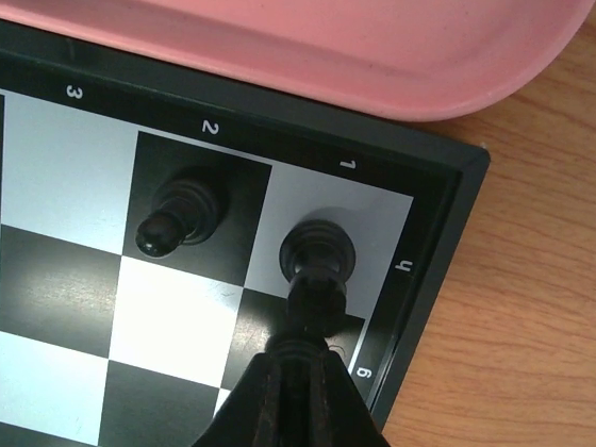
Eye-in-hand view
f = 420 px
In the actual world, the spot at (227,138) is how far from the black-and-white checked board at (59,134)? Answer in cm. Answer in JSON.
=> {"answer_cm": 4.0}
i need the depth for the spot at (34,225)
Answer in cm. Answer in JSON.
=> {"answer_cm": 10.3}
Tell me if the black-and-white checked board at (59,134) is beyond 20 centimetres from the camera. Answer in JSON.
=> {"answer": false}
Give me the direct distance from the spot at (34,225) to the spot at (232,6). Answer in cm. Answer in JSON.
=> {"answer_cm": 7.2}
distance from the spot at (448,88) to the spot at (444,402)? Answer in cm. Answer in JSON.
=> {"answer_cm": 9.5}
